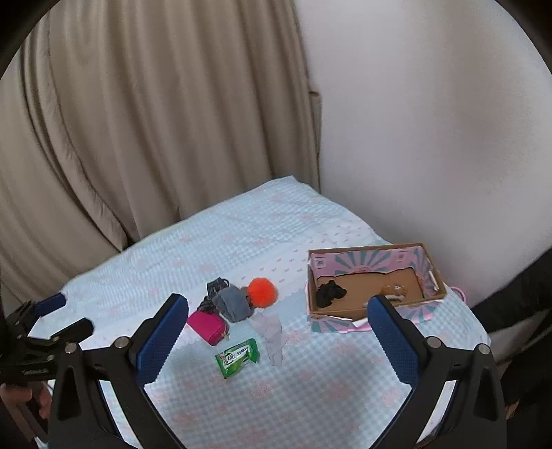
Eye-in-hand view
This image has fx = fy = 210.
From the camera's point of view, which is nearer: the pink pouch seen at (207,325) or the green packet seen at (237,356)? the green packet
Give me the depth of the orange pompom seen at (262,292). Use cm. 50.4 cm
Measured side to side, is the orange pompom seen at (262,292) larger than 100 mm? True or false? false
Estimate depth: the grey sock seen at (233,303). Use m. 0.480 m
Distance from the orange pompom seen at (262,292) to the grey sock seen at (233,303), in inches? 3.0 in
